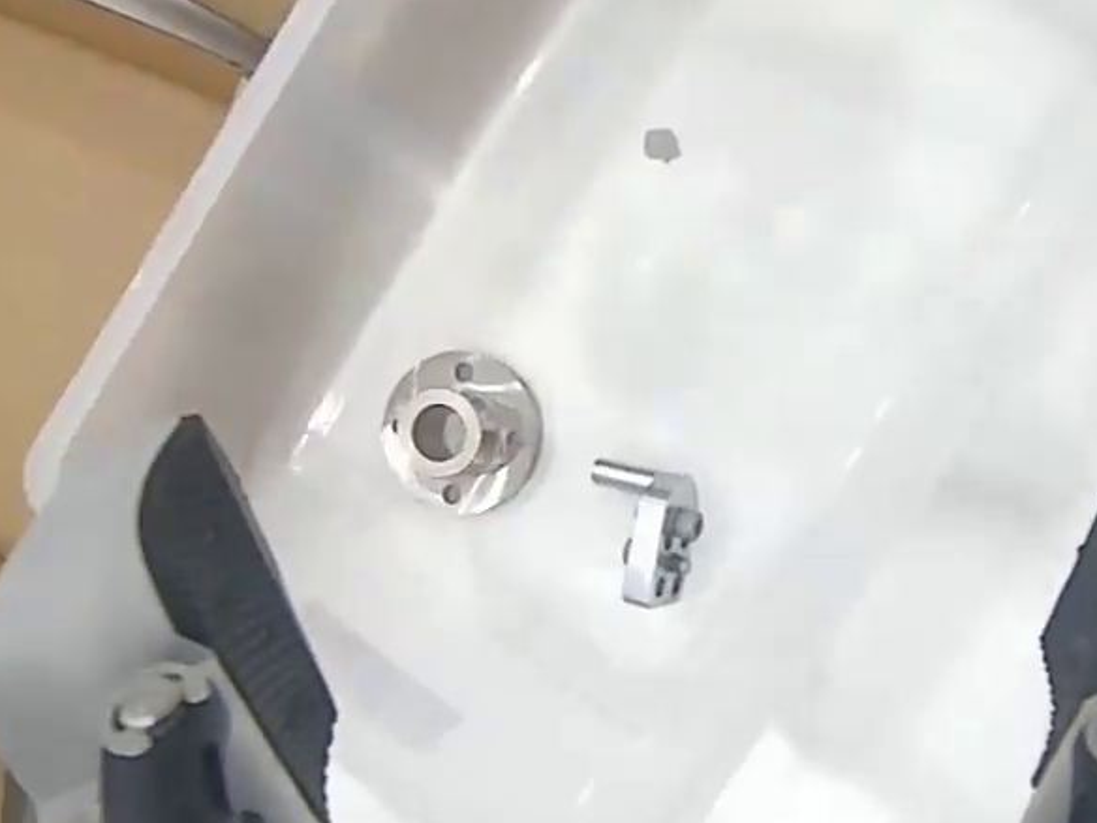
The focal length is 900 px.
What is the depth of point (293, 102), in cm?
26.3
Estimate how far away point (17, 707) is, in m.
0.09
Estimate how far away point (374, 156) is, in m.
0.30
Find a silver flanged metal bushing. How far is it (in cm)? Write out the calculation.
Location: (461, 423)
Endpoints: (415, 367), (510, 497)
Size in the image = √((510 − 415)² + (497 − 367)²) = 161 px
Real size ≈ 5.4 cm
Distance = focal length × real size / size in the image = 900 × 5.4 / 161 = 30.2 cm
